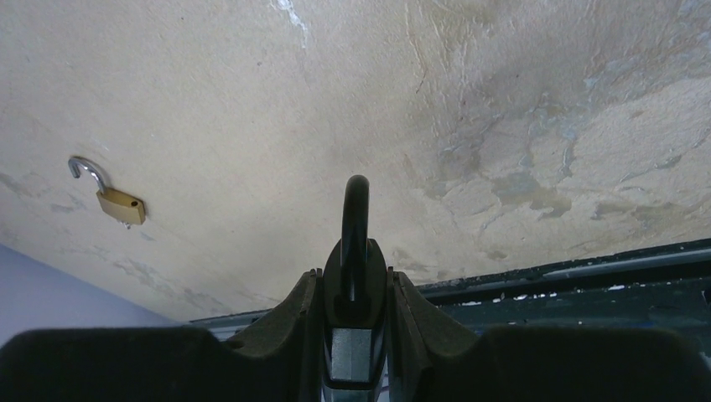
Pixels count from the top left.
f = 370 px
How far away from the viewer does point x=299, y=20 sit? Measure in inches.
Approximately 6.2 in.

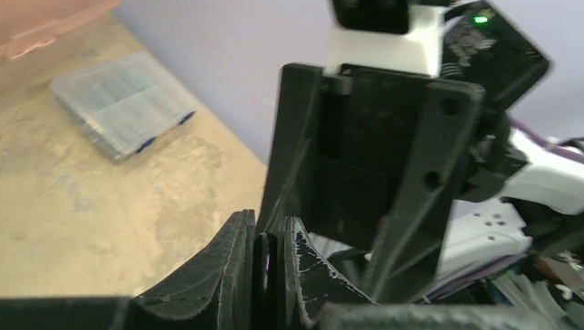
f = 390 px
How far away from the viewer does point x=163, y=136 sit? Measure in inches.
Approximately 24.7 in.

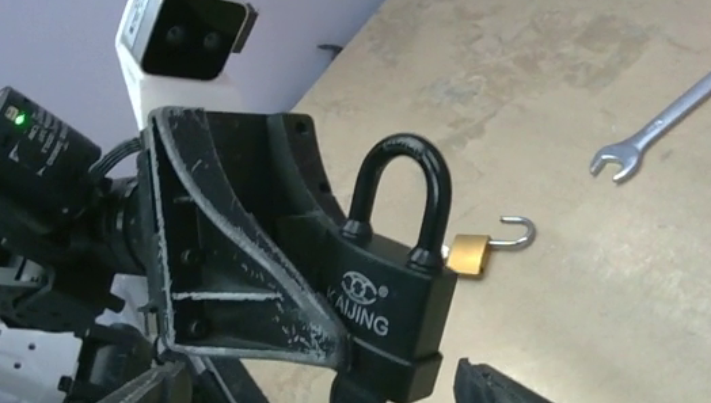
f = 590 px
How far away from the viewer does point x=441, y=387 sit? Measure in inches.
Approximately 18.0 in.

